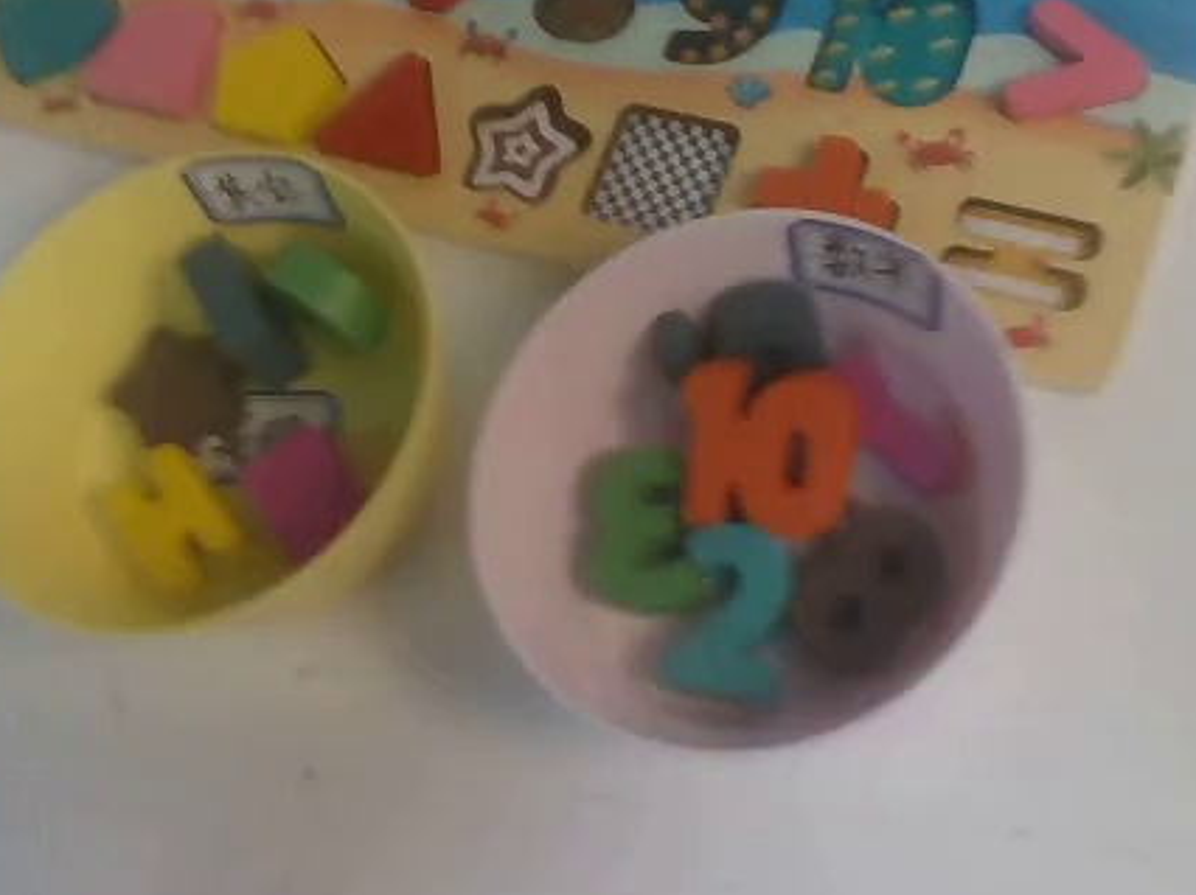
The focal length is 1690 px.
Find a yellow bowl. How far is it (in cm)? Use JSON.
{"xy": [35, 447], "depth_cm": 41.5}
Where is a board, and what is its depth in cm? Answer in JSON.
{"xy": [922, 4], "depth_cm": 44.5}
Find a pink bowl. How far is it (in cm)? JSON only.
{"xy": [585, 391], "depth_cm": 40.0}
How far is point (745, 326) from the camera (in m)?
0.392
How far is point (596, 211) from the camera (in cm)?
44.0
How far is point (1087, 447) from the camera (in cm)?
39.2
